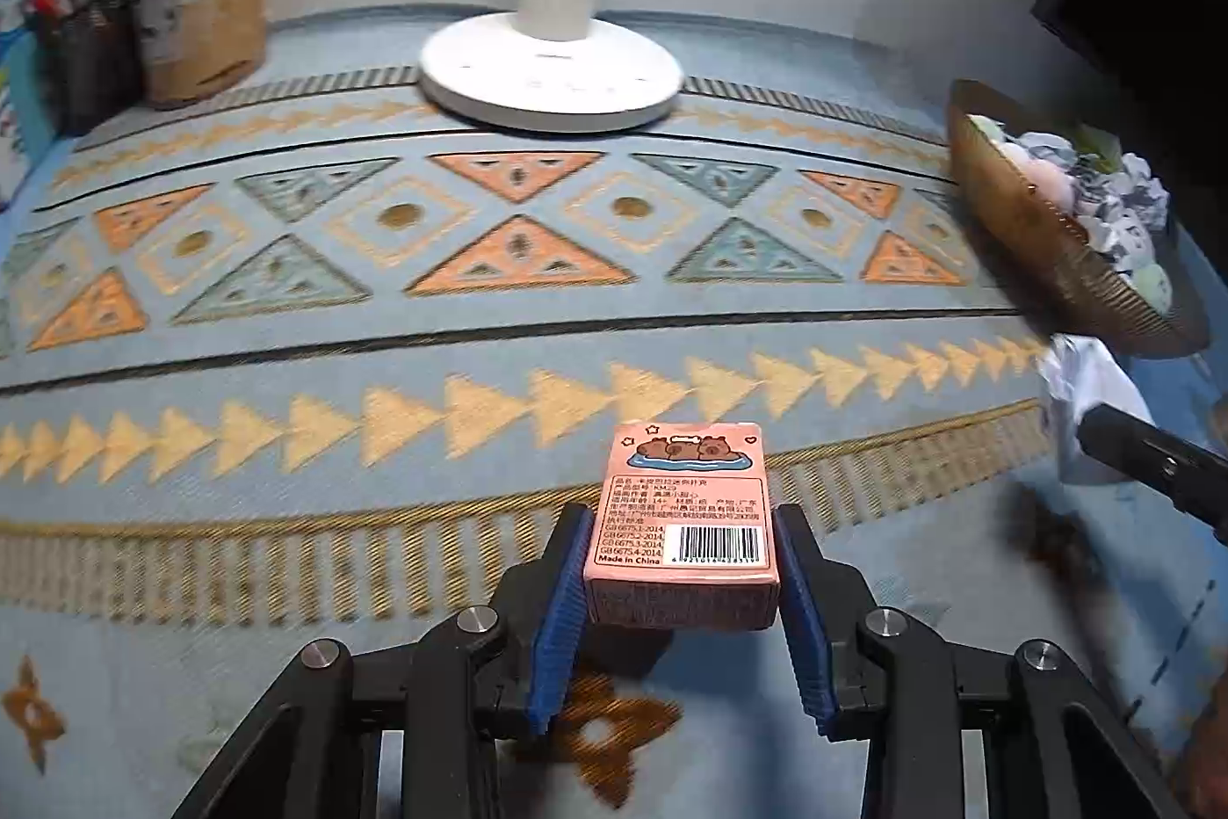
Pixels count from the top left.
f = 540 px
<question>Which sits further from the lens, the brown ribbed bowl at (1091,298) or the small pink box at (682,552)?</question>
<answer>the brown ribbed bowl</answer>
<question>In this image, is the small pink box at (682,552) narrower than 20 mm? Return a boolean.</question>
<answer>false</answer>
